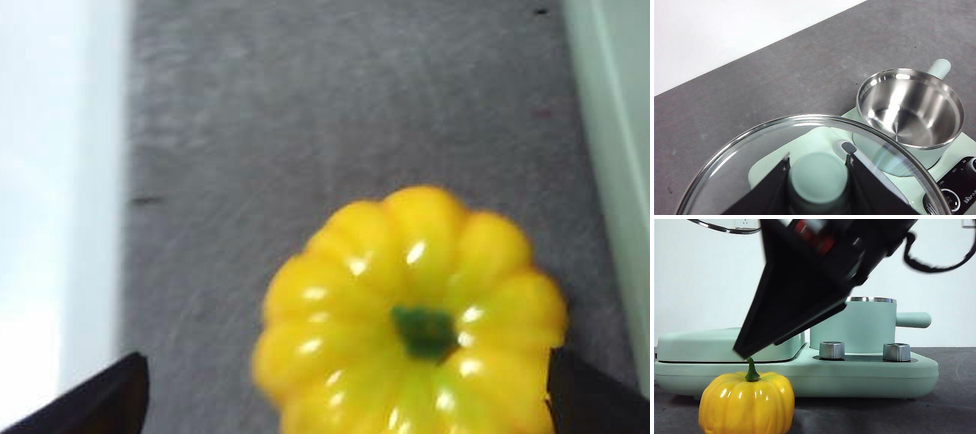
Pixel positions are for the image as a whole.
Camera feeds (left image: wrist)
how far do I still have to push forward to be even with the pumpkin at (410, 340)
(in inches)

1.2 inches

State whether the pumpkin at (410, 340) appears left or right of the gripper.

Right

